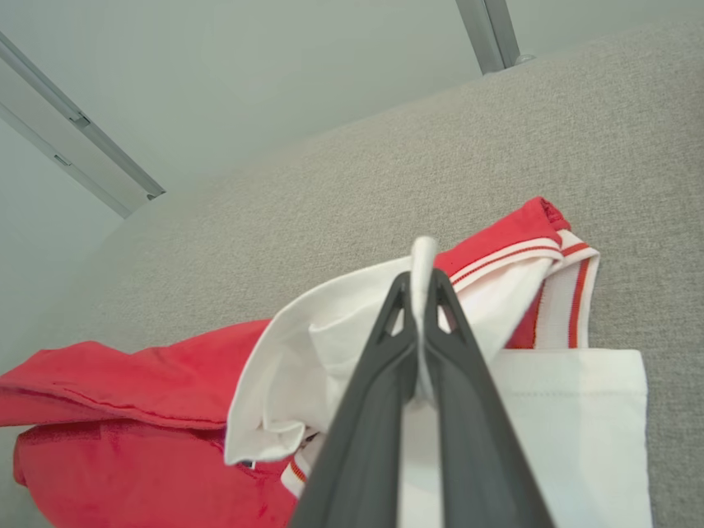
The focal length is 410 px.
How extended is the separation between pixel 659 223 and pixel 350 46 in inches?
25.75

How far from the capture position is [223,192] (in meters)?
0.501

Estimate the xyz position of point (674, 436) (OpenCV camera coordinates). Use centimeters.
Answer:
(10.8, 5.9, 12.2)

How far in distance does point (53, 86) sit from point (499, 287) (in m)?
1.220

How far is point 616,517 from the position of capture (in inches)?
4.75

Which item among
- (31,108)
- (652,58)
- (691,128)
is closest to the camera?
(691,128)

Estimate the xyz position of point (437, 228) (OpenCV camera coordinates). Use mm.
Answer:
(52, -21, 240)

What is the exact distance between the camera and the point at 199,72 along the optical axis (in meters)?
0.840

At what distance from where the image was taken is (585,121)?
23.4 centimetres

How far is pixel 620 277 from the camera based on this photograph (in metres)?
0.162

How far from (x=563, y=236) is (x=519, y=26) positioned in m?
0.566

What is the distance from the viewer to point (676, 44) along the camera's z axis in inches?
9.44

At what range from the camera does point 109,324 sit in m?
0.423

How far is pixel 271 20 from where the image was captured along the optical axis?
2.316 ft

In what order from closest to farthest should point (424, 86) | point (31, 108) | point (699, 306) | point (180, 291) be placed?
1. point (699, 306)
2. point (180, 291)
3. point (424, 86)
4. point (31, 108)

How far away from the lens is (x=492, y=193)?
23.5 centimetres

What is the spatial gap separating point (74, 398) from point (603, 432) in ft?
0.914

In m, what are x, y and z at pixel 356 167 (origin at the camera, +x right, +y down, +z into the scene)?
(0.005, -0.084, 0.353)

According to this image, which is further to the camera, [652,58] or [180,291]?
[180,291]

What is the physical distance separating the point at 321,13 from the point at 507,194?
1.957 ft

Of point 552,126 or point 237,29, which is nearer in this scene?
point 552,126

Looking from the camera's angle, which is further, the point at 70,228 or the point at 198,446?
the point at 70,228

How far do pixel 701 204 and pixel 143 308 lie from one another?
1.397ft
